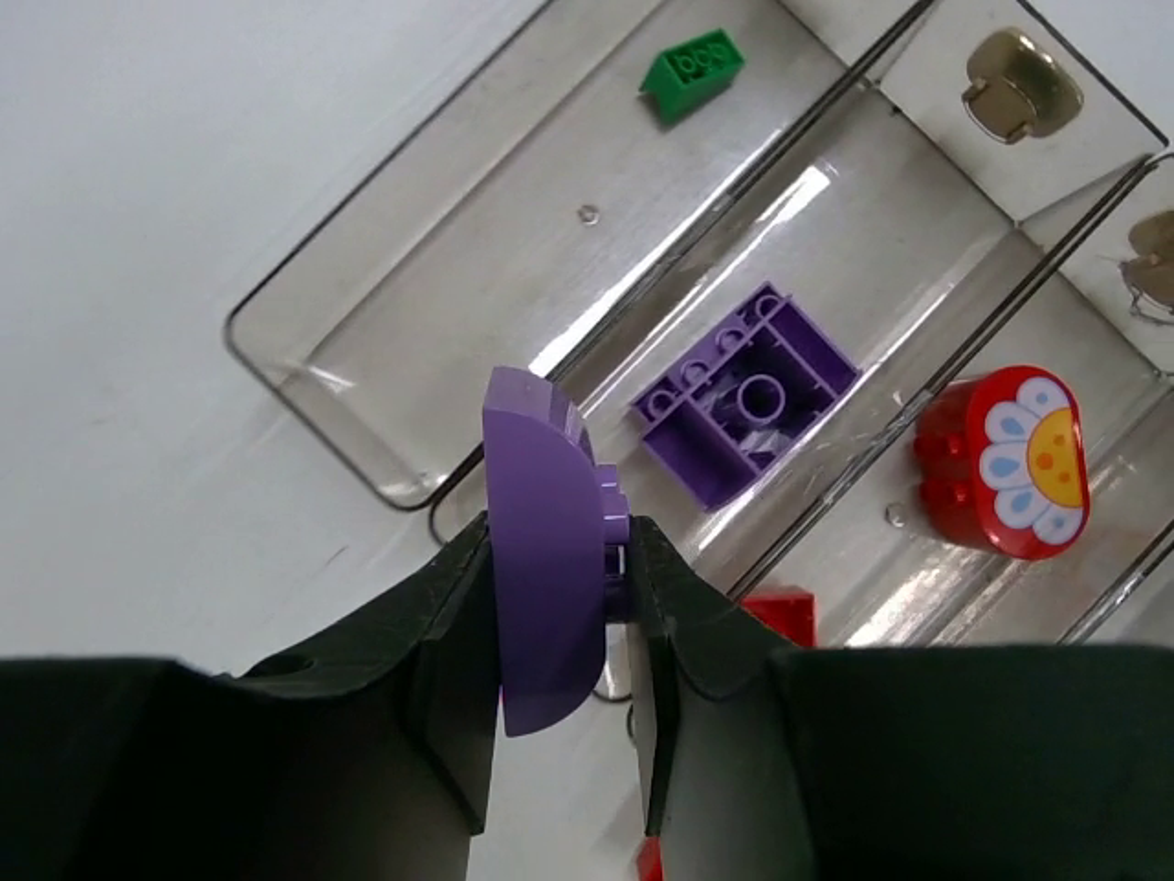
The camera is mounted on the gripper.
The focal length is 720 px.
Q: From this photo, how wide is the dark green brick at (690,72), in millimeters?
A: Roughly 22 millimeters
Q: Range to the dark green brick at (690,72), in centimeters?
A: Roughly 24.8 centimeters
